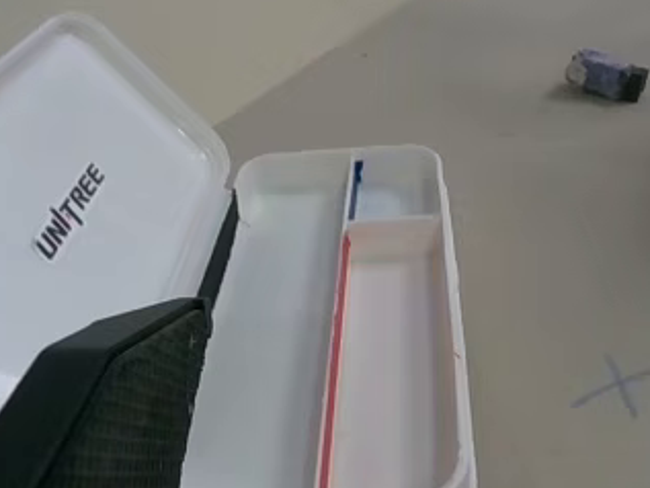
Operator: For this image, is the surface at (x=511, y=119) less than 70 centimeters away from the camera?
[a] Yes
[b] No
Robot: a
Operator: What's nearer the camera in this picture, the surface at (x=382, y=302) or the surface at (x=29, y=404)?
[a] the surface at (x=29, y=404)
[b] the surface at (x=382, y=302)
Robot: a
Operator: How much distance separates the camera from the surface at (x=25, y=458)?
[a] 7 centimeters
[b] 2 centimeters
[c] 13 centimeters
[d] 3 centimeters
Robot: a
Operator: How far apart, point to point, are the surface at (x=511, y=119) and the surface at (x=25, y=458)?
[a] 53 centimeters
[b] 111 centimeters
[c] 37 centimeters
[d] 77 centimeters
Robot: c
Operator: How long would a straight line from the surface at (x=599, y=359) to the surface at (x=382, y=302) be?
[a] 8 centimeters
[b] 16 centimeters
Robot: a
Operator: Camera distance of the surface at (x=113, y=476)?
[a] 7 centimeters
[b] 5 centimeters
Robot: a
Operator: Which is nearer to the camera, would you say: the surface at (x=347, y=160) or the surface at (x=599, y=359)?
[a] the surface at (x=347, y=160)
[b] the surface at (x=599, y=359)
Robot: b
